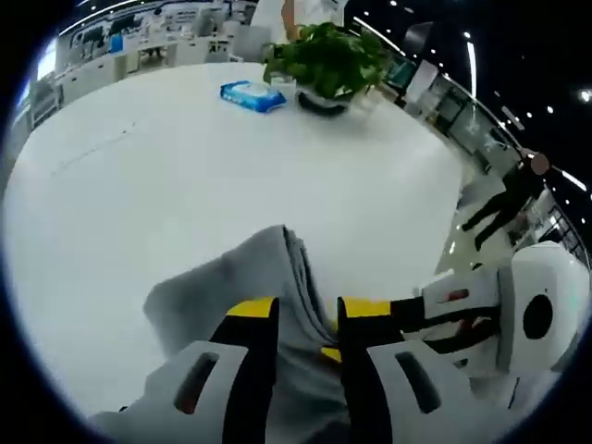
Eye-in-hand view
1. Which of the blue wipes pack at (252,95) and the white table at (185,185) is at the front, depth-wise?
The white table
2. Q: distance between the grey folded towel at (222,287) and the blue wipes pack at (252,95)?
46.1 cm
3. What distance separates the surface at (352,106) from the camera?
53.8 cm
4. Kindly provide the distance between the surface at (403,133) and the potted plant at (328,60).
55.9 cm
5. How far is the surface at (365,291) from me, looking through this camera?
24.2 cm
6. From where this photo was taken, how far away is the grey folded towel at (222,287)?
16.4 cm
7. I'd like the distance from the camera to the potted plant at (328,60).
39.1 cm
